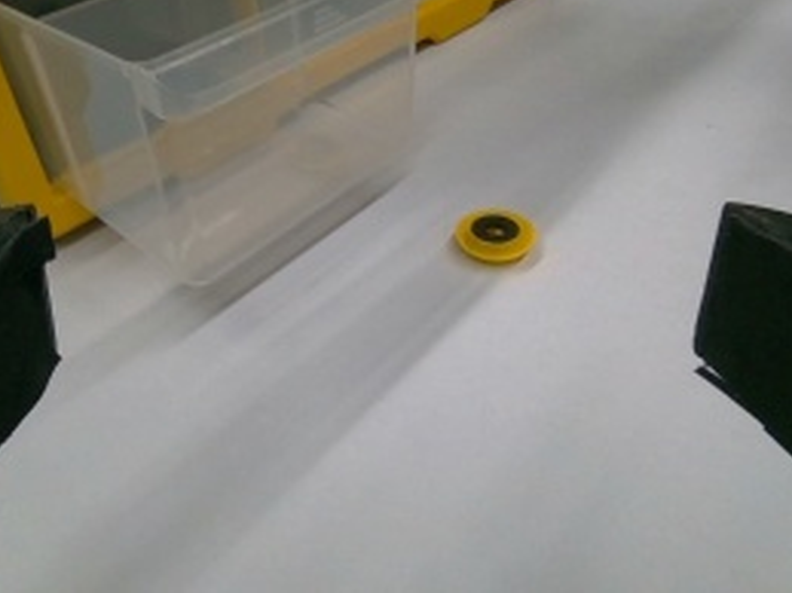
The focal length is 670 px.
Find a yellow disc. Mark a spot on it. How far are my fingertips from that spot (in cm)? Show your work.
Where the fingertips would meet: pixel (386, 238), depth ≈ 11.2 cm
Yellow disc: pixel (496, 233), depth ≈ 25.1 cm
Forward = object depth - fingertip depth = 25.1 - 11.2 = 13.9 cm
Right of the fingertips ≈ 5.4 cm
Down from the fingertips ≈ 0.1 cm
Straight-line distance = √(forward² + right² + down²) = √(13.9² + 5.4² + 0.1²) = 14.9 cm
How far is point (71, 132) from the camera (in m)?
0.221
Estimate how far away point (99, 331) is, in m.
0.234
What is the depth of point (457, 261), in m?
0.247
